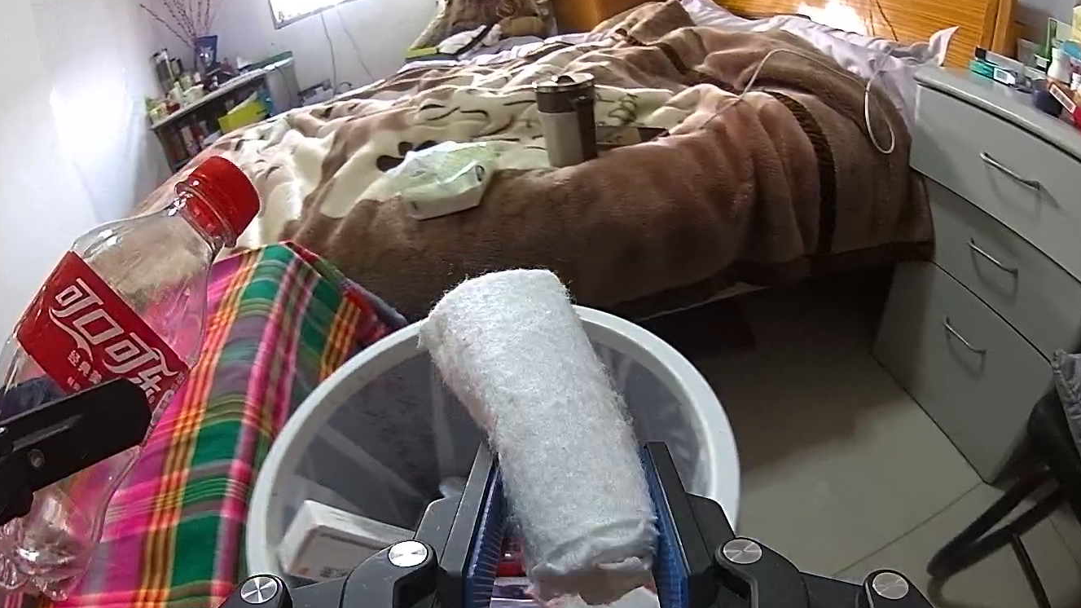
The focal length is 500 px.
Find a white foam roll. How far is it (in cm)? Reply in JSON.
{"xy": [507, 343], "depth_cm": 12.6}
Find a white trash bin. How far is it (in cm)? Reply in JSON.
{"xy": [380, 432], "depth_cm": 30.9}
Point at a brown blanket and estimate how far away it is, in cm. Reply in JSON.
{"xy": [765, 185], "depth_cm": 61.2}
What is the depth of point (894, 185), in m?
0.62
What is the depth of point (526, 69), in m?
1.14
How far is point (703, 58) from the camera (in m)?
1.02
